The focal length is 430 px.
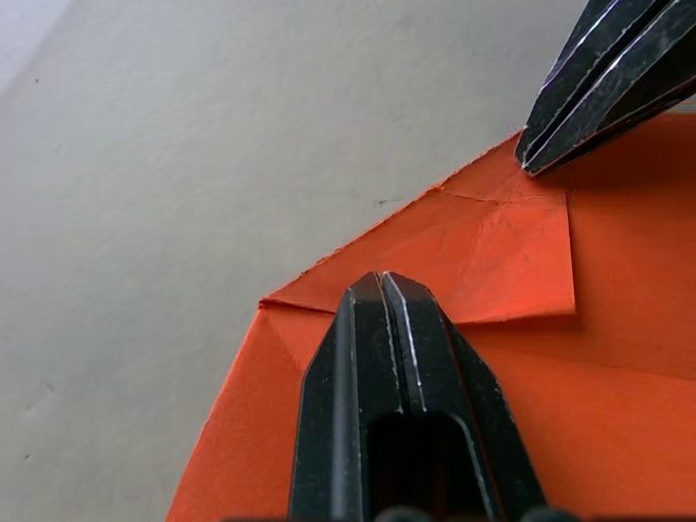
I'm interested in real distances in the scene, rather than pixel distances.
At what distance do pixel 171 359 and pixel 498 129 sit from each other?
11.0 centimetres

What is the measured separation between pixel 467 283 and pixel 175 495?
78 millimetres

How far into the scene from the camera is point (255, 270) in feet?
0.37

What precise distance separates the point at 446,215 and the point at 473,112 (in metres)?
0.04

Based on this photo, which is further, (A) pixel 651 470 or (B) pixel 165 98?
(B) pixel 165 98

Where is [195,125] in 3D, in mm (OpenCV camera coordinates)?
(-50, -44, 140)

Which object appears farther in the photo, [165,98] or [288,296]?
[165,98]

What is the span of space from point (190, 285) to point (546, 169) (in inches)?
3.86

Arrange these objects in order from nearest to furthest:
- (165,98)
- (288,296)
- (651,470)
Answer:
(651,470) → (288,296) → (165,98)

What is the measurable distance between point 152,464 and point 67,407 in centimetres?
3.0

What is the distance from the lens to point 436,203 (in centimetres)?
11.6

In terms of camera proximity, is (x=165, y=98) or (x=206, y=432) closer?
(x=206, y=432)

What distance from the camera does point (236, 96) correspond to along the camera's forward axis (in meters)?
0.14

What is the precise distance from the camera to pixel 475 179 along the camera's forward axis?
0.12 metres

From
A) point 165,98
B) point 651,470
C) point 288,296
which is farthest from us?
point 165,98

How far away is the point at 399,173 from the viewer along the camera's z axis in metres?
0.12

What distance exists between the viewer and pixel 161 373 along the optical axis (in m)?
0.10

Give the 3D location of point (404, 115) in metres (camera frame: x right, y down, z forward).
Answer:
(0.017, -0.045, 0.132)

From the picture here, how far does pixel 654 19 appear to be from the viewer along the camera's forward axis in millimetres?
89

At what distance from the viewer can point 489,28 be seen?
14.1 cm

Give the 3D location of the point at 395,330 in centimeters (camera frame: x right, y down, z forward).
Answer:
(0.8, 1.1, 6.9)

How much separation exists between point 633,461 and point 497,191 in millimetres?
67

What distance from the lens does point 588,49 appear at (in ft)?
0.32
